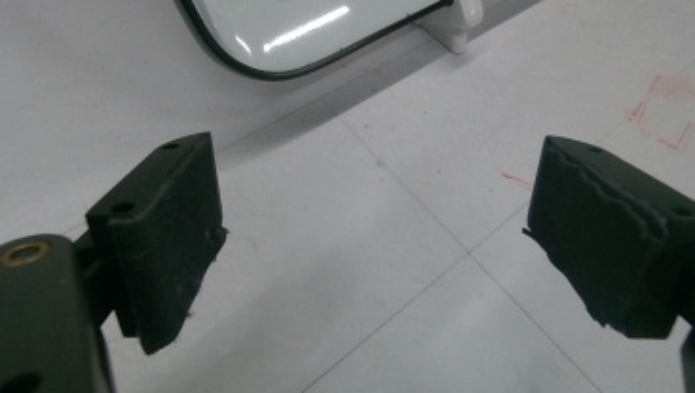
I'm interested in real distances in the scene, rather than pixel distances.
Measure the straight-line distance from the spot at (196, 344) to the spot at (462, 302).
9.0 centimetres
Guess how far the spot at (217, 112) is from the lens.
17.6 centimetres
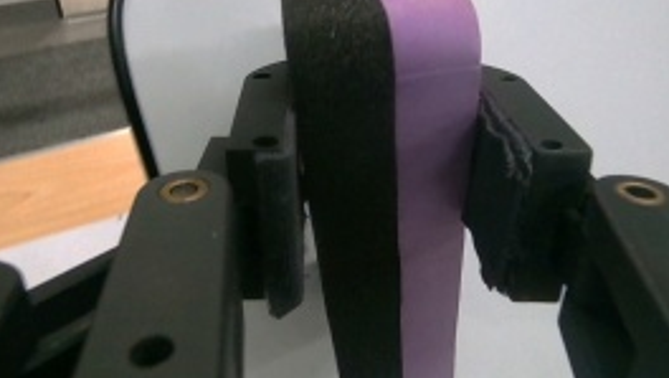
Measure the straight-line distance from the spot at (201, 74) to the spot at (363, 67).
6.9 centimetres
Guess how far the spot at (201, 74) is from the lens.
14.5 centimetres
